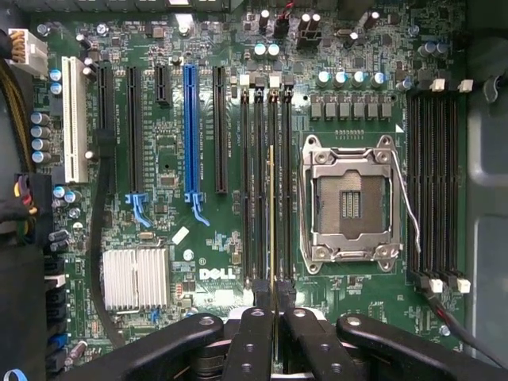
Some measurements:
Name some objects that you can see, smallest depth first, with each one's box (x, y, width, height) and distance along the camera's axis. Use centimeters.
- black cable: [87, 130, 38, 218], 20.4 cm
- black cable: [424, 292, 84, 77], 21.7 cm
- black cable: [0, 59, 34, 113], 21.7 cm
- silver heatsink: [103, 248, 66, 62], 22.4 cm
- green computer motherboard: [33, 2, 431, 359], 23.1 cm

